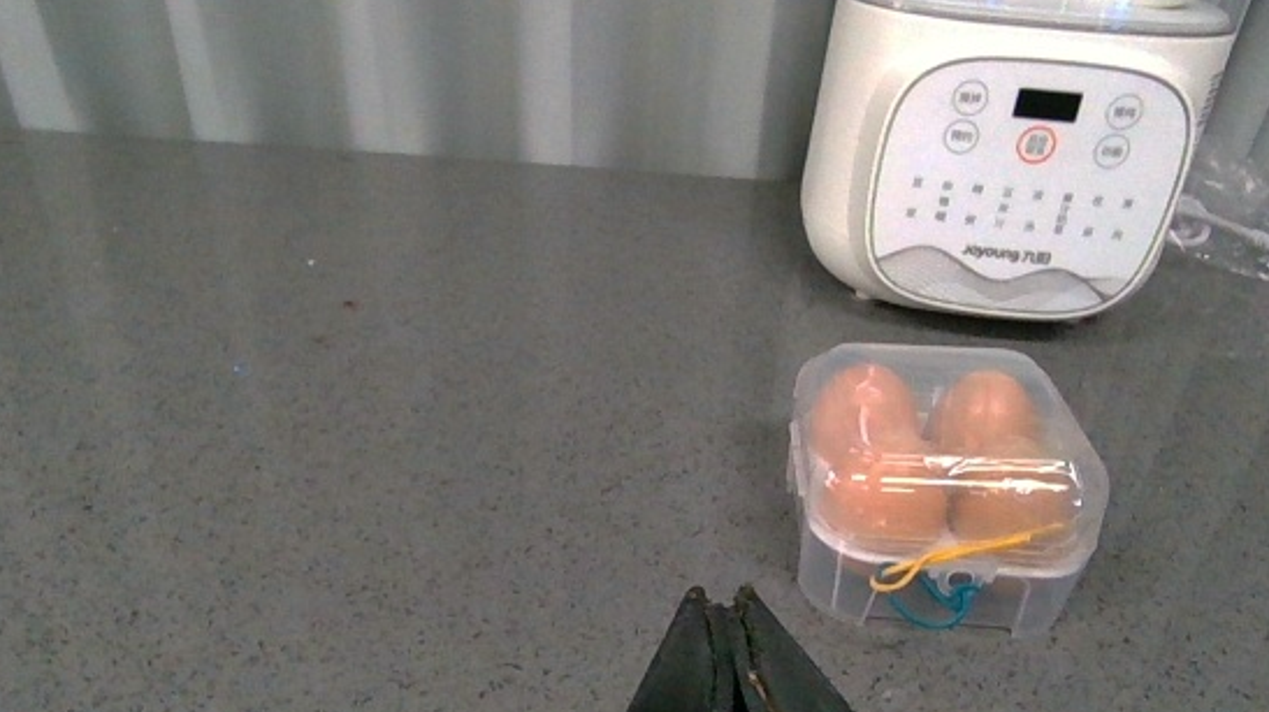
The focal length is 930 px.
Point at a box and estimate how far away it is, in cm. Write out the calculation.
Pixel: (945, 471)
Opposite edges: (789, 474), (1106, 502)
Size in pixels = √((1106 − 789)² + (502 − 474)²) = 318 px
Actual size ≈ 10.3 cm
Depth = focal length × actual size ÷ size in pixels = 930 × 10.3 ÷ 318 = 30.1 cm
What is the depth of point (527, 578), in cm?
33.9
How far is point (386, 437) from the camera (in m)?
0.414
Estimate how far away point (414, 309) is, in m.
0.524
